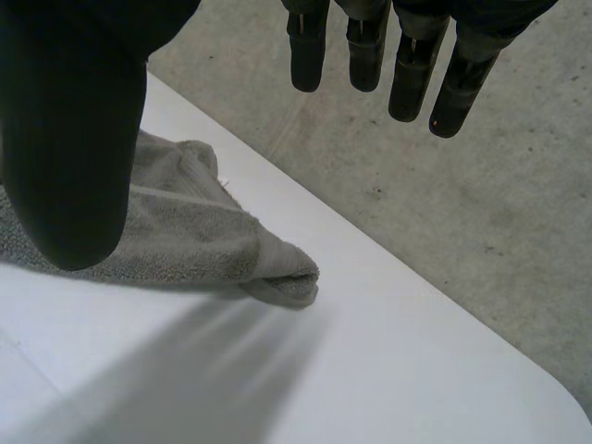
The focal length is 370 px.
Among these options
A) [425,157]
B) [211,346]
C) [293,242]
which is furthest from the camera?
[425,157]

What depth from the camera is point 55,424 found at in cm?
16.9

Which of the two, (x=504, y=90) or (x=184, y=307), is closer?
(x=184, y=307)

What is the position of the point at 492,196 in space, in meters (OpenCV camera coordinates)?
(0.316, -0.036, 0.574)

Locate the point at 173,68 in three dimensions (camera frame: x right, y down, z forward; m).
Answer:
(-0.248, -0.312, 0.754)

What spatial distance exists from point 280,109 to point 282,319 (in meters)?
0.470

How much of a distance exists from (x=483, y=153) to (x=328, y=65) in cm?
29.5

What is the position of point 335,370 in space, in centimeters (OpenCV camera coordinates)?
(3.5, 12.4, 29.7)

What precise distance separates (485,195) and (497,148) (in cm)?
7.5

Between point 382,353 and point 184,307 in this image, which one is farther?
point 382,353

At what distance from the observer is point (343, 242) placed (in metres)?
0.559

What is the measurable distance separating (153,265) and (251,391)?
11.1 cm

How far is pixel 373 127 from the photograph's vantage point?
62.4 cm

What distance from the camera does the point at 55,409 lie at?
17.4 centimetres

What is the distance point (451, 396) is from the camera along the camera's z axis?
0.352 m

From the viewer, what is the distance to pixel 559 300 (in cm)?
56.5

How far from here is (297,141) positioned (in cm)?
68.1

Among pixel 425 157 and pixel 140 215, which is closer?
pixel 140 215

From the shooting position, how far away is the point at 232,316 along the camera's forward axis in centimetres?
28.5

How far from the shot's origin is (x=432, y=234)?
620 millimetres

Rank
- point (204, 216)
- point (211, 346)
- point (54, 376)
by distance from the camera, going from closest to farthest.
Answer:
point (54, 376) < point (211, 346) < point (204, 216)

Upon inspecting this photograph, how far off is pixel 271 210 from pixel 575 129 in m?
0.450

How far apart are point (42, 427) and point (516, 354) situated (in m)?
0.631
